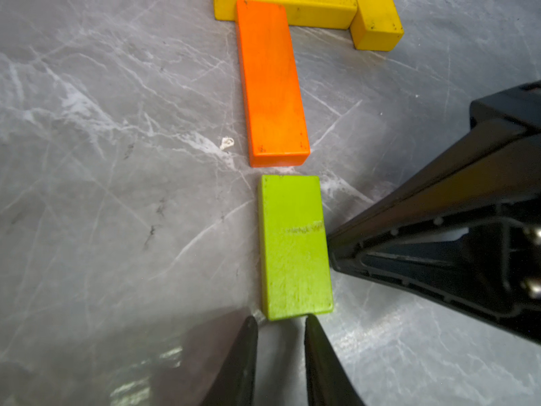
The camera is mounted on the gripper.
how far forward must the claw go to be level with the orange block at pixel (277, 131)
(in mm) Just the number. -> 51
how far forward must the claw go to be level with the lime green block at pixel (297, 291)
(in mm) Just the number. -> 7
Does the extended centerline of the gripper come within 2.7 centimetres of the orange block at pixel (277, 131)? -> no
